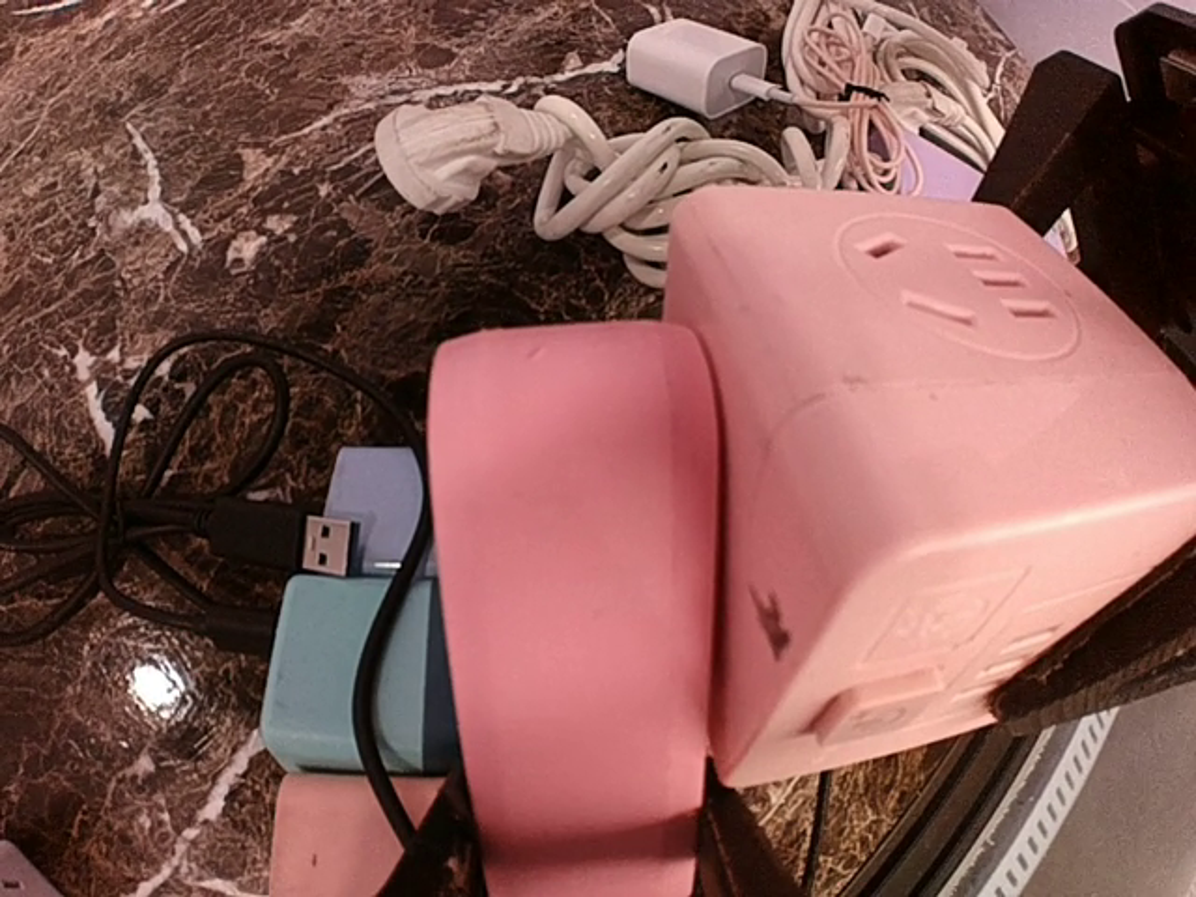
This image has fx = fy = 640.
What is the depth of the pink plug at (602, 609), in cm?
6.7
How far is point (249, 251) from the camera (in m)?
0.19
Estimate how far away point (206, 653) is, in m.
0.16
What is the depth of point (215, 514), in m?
0.15
